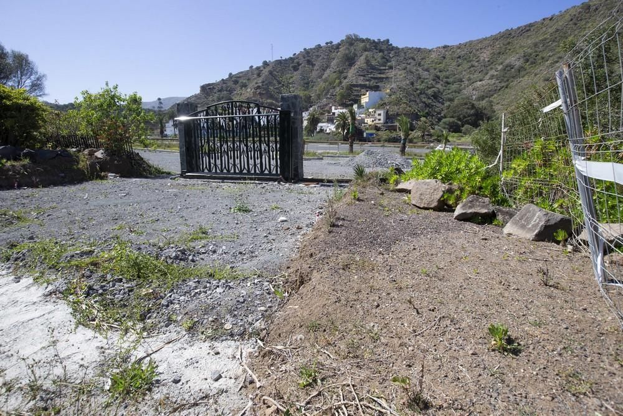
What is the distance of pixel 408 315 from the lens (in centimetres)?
236

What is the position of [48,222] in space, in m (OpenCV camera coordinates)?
(-3.69, 0.21, 5.21)

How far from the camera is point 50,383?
7.10 ft

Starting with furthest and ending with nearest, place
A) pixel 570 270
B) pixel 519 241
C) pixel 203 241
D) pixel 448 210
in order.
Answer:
pixel 448 210 > pixel 203 241 > pixel 519 241 > pixel 570 270

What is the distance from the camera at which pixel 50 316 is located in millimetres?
2916

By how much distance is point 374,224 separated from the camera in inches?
168

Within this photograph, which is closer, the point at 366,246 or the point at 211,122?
the point at 366,246

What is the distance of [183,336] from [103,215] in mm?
3794

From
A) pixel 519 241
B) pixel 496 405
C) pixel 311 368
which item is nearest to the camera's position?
pixel 496 405

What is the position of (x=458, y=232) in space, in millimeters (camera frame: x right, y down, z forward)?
(1564, 265, 3947)

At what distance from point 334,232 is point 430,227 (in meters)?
1.11

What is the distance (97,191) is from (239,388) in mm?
7289

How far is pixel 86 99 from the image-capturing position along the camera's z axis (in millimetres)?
11516

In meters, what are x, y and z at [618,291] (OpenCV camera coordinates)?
(2.02, 0.55, 2.44)

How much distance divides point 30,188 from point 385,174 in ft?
26.5

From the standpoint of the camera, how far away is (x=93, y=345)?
253cm

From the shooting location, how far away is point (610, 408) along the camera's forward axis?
150 cm

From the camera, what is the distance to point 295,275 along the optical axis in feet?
10.6

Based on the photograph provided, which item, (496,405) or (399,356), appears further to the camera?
(399,356)

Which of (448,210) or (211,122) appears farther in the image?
(211,122)

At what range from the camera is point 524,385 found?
5.49ft

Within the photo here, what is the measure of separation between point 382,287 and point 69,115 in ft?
43.2

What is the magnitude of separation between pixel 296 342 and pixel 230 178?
8.14 meters
